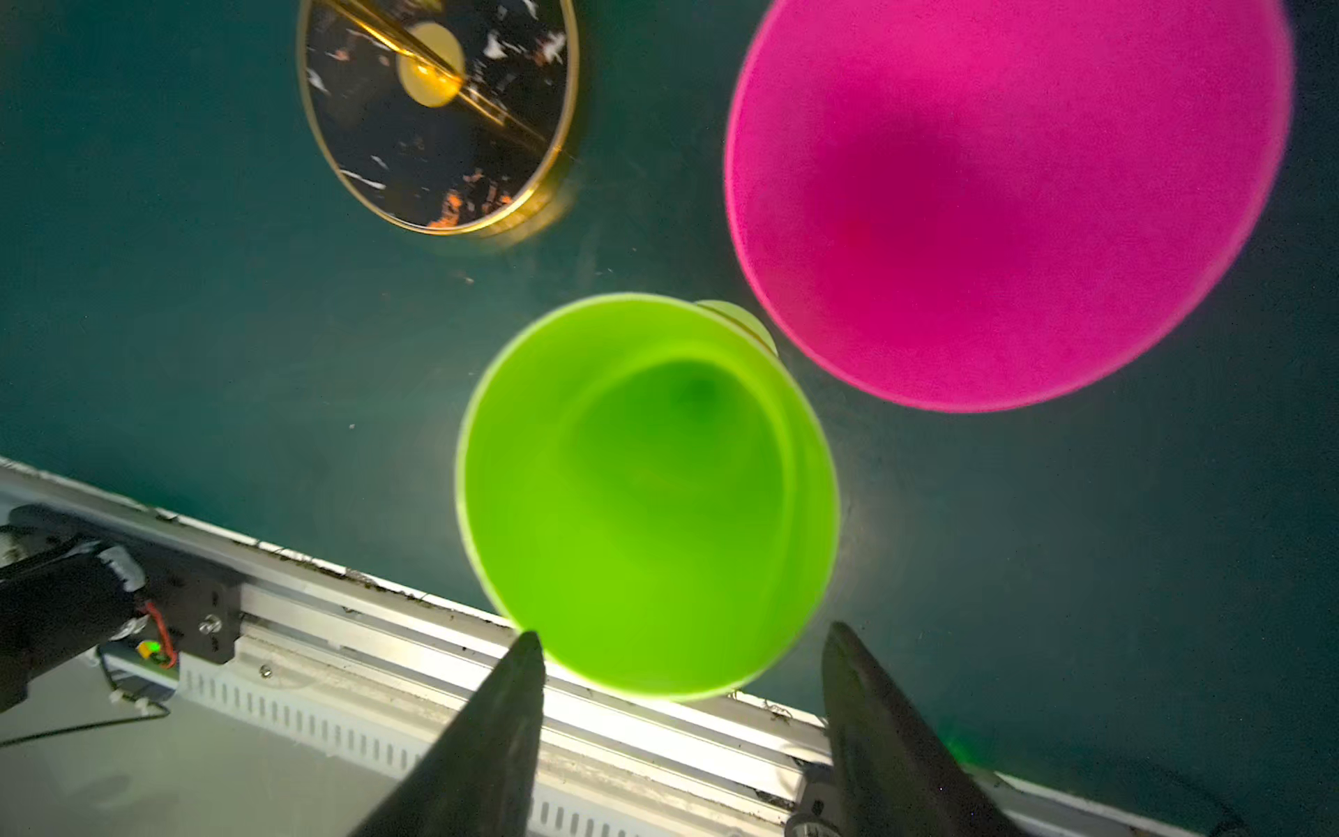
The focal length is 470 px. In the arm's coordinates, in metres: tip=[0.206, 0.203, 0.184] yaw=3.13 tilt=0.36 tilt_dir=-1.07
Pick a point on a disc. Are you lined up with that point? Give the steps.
Disc: pixel (443, 172)
Going straight down, the gripper lands at: (725, 431)
Offset right in the picture ≈ -0.149 m
Offset up in the picture ≈ 0.131 m
Picture right, in the arm's axes = (cos(yaw), sin(yaw)) = (cos(3.13), sin(3.13)) = (-1.000, 0.012)
Picture up, in the arm's axes = (-sin(yaw), cos(yaw)) = (-0.012, -1.000)
Move = offset right · picture right + offset up · picture up = -0.149 · (-1.000, 0.012) + 0.131 · (-0.012, -1.000) = (0.147, -0.133) m
Target = tip + move = (0.206, 0.203) + (0.147, -0.133) = (0.353, 0.070) m
Length of the move = √(0.147² + (-0.133)²) = 0.198 m
Lined up (within 0.02 m)? 0.198 ≥ 0.02, so no
